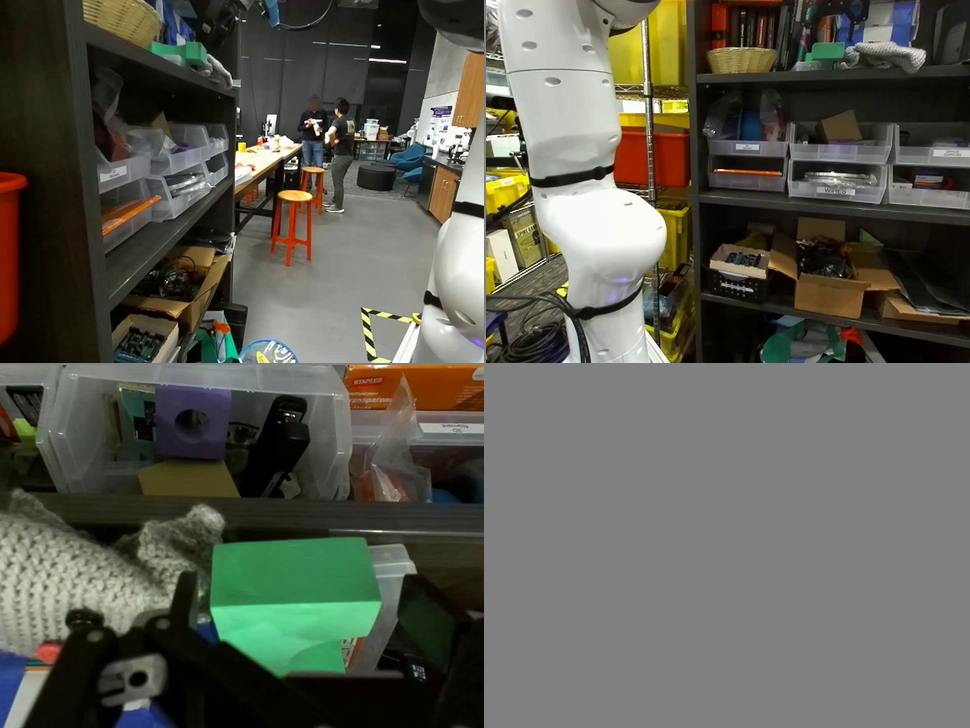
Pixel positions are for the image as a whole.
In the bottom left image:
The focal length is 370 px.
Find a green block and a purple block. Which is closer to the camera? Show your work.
Green block: pixel (294, 576), depth ~ 16.5 cm
Purple block: pixel (196, 448), depth ~ 40.5 cm
Depths: 16.5 < 40.5
Closer: green block
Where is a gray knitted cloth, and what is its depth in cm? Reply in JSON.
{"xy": [25, 576], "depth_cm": 16.6}
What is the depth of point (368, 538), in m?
0.22
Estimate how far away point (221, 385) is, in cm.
35.8
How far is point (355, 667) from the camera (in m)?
0.33
